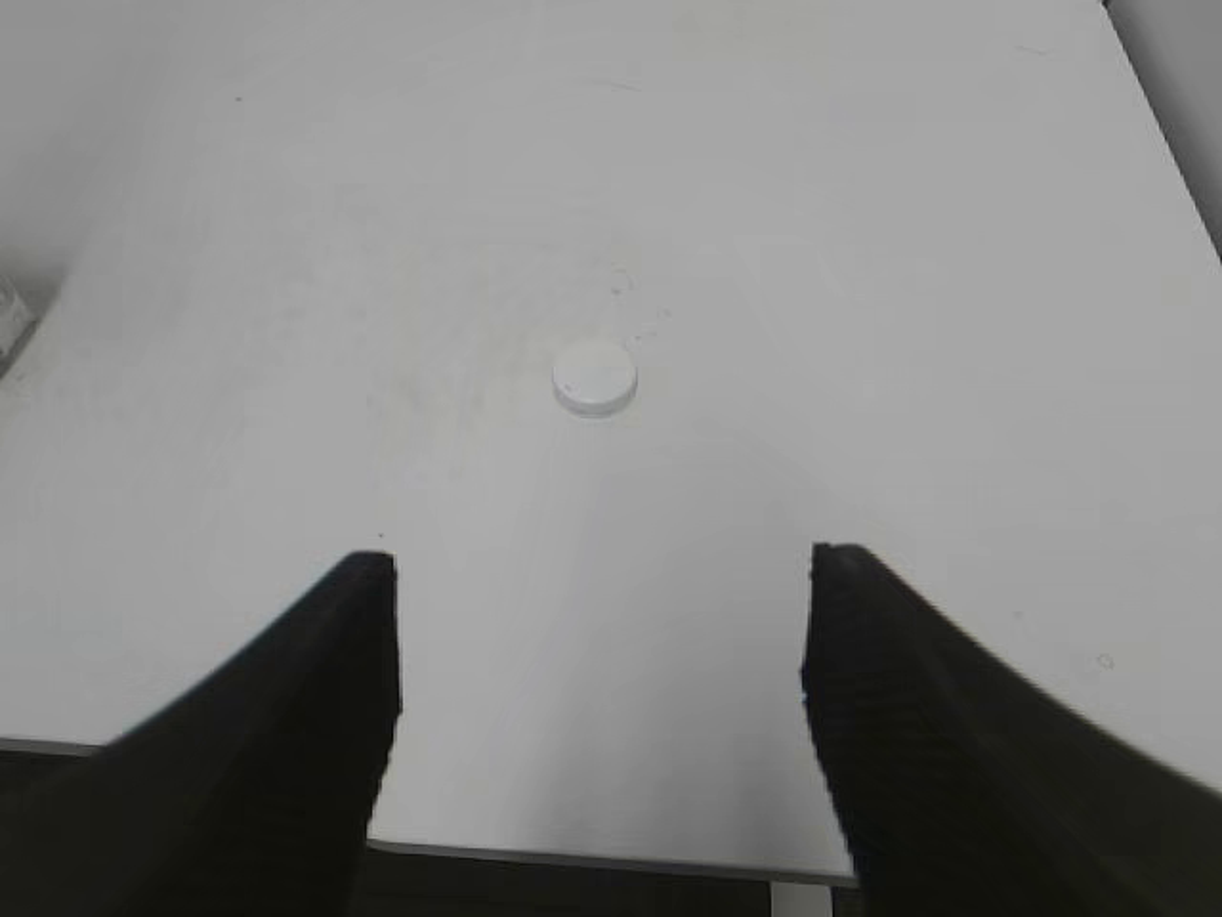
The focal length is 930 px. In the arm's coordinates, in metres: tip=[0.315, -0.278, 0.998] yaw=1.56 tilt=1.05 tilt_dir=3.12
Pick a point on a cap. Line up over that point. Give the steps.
Cap: at (596, 375)
Spot straight below the gripper: (581, 914)
Error right in the picture ≈ 0.007 m
Error up in the picture ≈ 0.224 m
Picture right, in the arm's axes = (cos(yaw), sin(yaw)) = (cos(1.56), sin(1.56)) = (0.011, 1.000)
Picture up, in the arm's axes = (-sin(yaw), cos(yaw)) = (-1.000, 0.011)
Move = error right × picture right + error up × picture up = 0.007 × (0.011, 1.000) + 0.224 × (-1.000, 0.011) = (-0.224, 0.009) m
Goal = tip + move = (0.315, -0.278) + (-0.224, 0.009) = (0.091, -0.269) m
Length of the move = √((-0.224)² + 0.009²) = 0.224 m
Lined up before moving (within 0.02 m)? 0.224 ≥ 0.02, so no
